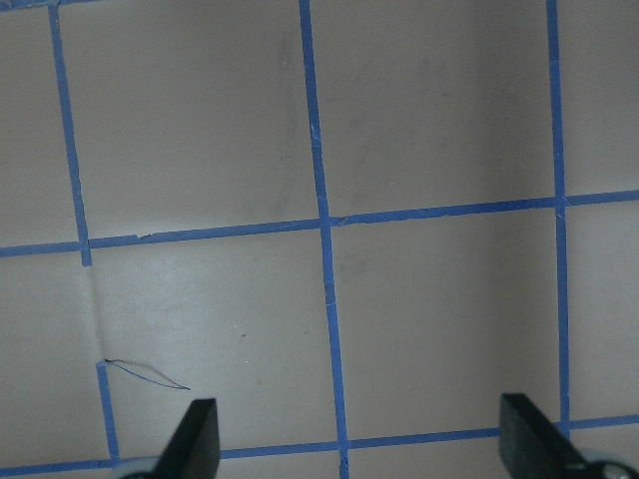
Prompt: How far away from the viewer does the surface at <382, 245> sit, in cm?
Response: 47.6 cm

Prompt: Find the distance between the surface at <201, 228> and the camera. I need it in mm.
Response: 474 mm

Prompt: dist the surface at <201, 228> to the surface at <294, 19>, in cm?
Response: 22.5 cm

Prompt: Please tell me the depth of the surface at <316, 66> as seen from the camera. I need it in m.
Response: 0.455 m

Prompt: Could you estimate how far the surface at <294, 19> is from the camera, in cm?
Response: 45.0 cm

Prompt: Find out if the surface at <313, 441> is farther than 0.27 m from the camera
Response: yes

